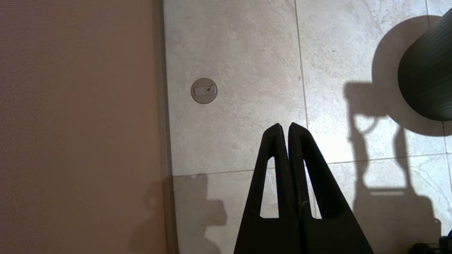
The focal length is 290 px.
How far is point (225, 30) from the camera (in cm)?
65.9
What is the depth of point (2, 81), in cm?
23.8
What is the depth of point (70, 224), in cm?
30.7
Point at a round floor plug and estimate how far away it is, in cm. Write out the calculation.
Location: (204, 91)
Opposite edges: (190, 91), (217, 91)
Size in pixels = 217 - 190 = 27 px
Physical size ~ 6.0 cm
Distance from the camera = focal length * physical size / size in pixels = 290 * 6.0 / 27 = 64.4 cm
